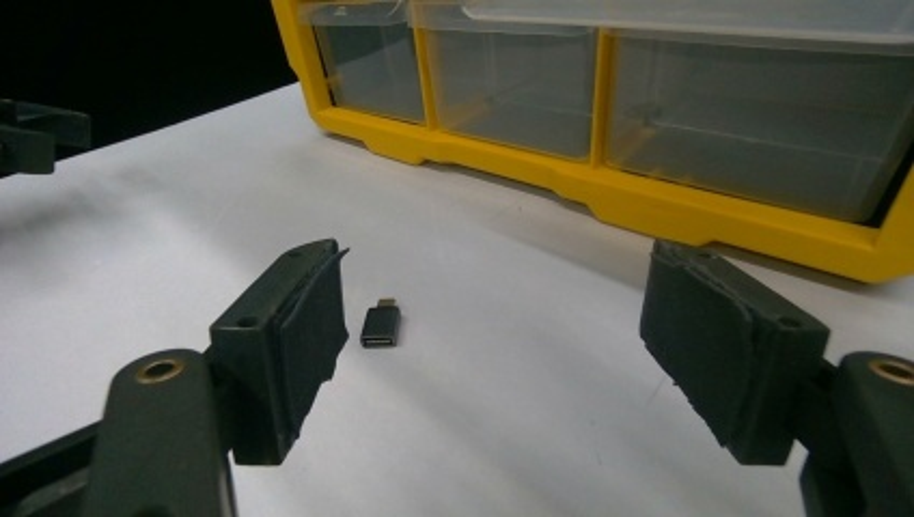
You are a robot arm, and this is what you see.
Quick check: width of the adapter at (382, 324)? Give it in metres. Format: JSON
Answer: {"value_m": 0.015}
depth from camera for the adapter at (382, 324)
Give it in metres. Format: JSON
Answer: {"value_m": 0.198}
